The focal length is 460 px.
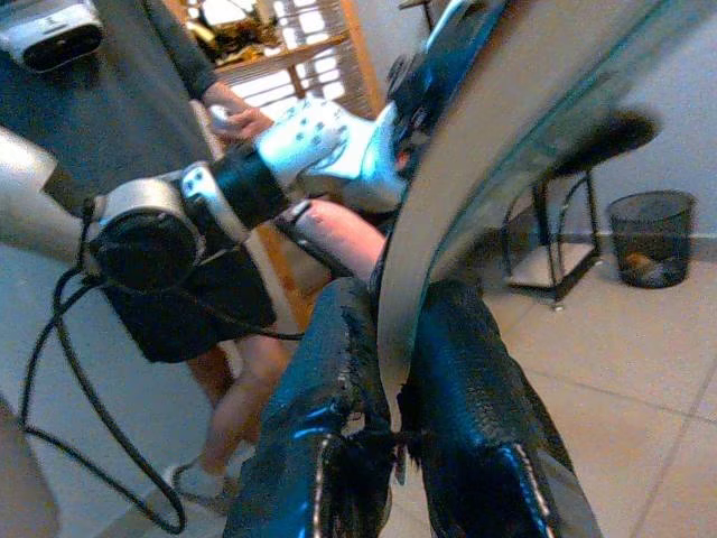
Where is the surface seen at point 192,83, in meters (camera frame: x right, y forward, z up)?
(-0.341, 0.936, 0.377)

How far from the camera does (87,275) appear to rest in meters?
0.31

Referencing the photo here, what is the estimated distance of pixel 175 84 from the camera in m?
0.89

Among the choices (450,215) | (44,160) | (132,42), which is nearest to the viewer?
(450,215)

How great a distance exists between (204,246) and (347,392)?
0.965 feet

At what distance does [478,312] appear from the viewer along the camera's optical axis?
75 mm

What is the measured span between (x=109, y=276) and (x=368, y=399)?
28.6 cm

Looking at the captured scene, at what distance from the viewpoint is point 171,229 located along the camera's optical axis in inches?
11.86

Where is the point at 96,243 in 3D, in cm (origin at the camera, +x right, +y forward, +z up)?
(-16.7, 29.2, 1.5)

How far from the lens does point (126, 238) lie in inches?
11.46

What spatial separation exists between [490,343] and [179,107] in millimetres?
954

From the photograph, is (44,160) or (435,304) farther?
(44,160)

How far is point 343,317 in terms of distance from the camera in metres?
0.07

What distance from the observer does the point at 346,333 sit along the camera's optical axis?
0.231 ft

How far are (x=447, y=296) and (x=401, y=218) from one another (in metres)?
0.02

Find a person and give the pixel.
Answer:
(133, 101)

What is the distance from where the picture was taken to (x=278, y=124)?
0.33 meters

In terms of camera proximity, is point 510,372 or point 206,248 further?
point 206,248
